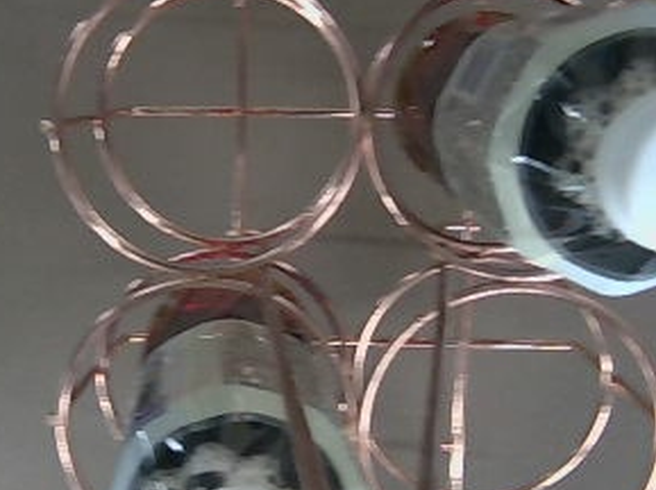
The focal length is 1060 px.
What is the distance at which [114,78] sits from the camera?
0.50 metres

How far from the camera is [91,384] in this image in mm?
521

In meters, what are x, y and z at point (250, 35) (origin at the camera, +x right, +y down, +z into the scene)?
(-0.036, -0.098, 0.495)

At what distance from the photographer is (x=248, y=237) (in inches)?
19.05

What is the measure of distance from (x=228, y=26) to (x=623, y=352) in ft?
0.79

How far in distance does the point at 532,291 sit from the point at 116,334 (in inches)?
7.90

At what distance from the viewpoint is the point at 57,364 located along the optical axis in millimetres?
521

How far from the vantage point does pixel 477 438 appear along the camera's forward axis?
0.51 m

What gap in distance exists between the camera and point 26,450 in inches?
20.74

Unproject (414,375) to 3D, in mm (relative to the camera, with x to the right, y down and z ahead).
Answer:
(41, 63, 510)

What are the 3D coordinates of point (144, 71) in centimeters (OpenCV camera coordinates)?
(-8.8, -8.3, 50.0)

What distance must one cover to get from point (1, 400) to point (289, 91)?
212 mm

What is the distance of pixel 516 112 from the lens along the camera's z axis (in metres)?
0.27

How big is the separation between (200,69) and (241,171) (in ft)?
0.17

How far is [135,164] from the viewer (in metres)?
0.51

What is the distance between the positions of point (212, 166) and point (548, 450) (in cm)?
21.0

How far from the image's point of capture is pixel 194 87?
499mm
